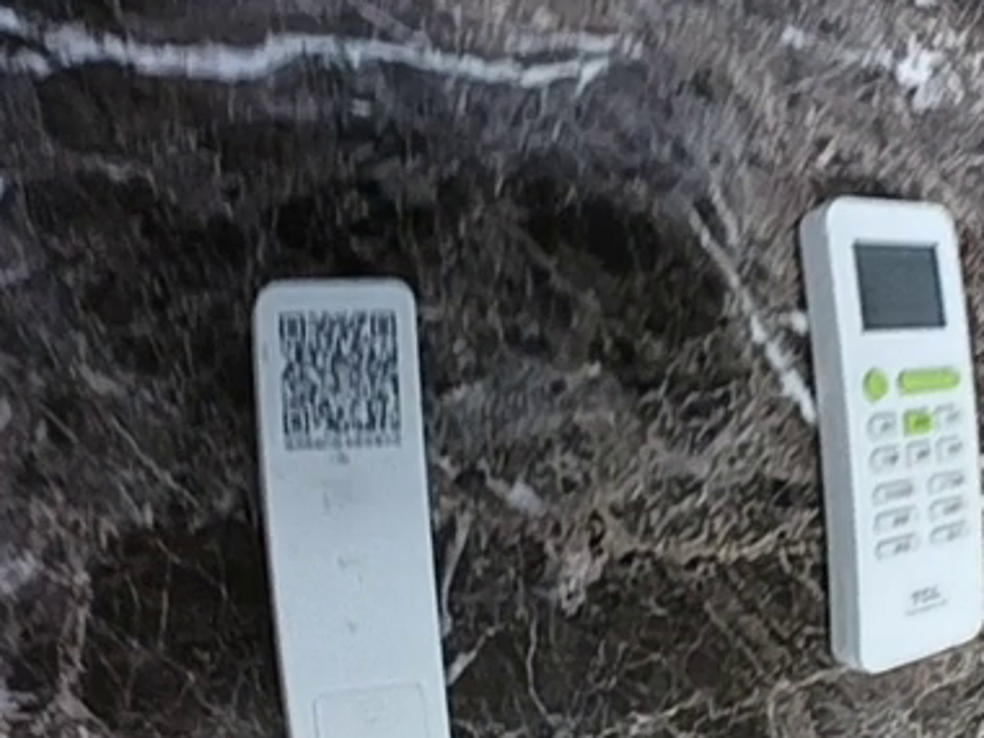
If you could just squeeze the remote control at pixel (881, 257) through an opening, would the QR-code remote make it through that same opening?
yes
Suppose the right arm holds the QR-code remote and the left arm holds the remote control, each across its width. Which arm has its fingers farther apart, left arm or right arm?
left arm
If the box drawn around the remote control is expanded until it covers the QR-code remote too, which vertical edge of the box stays where it was, the left or right one?
right
If I'm looking into the lens and want the remote control moved next to the QR-code remote, do I move it to my left or right?
right
